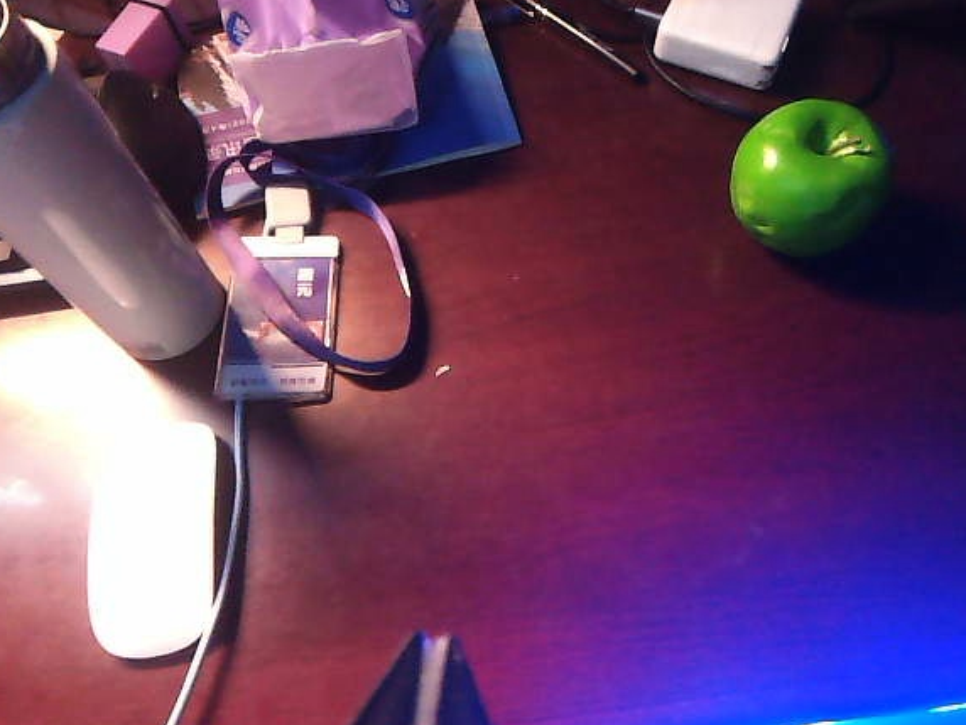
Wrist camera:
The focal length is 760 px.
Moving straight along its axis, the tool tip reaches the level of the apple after 31 cm.
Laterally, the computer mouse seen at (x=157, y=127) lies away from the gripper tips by 20 cm to the left.
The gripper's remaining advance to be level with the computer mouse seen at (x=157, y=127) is 40 cm.
